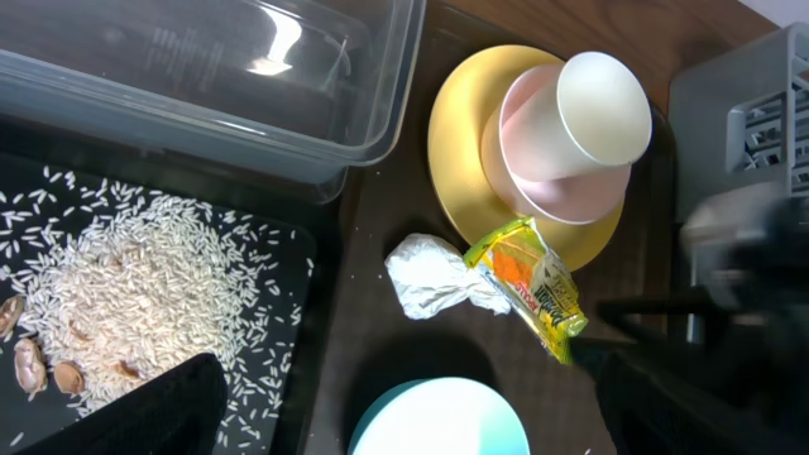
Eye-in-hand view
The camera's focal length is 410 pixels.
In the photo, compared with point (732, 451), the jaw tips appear higher.
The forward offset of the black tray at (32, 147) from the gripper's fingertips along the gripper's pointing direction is 14.6 centimetres.
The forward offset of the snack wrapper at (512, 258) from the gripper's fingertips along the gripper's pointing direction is 16.8 centimetres.
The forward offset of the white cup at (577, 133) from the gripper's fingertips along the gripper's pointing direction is 17.8 centimetres.
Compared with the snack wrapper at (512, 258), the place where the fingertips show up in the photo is lower.
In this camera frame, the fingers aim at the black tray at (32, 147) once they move up.
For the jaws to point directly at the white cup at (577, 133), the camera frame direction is up.
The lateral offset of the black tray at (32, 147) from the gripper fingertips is 20.3 centimetres to the left.
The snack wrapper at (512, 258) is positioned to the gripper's right.
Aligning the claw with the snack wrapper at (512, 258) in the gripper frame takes 7.1 centimetres to the right and 6.7 centimetres down.
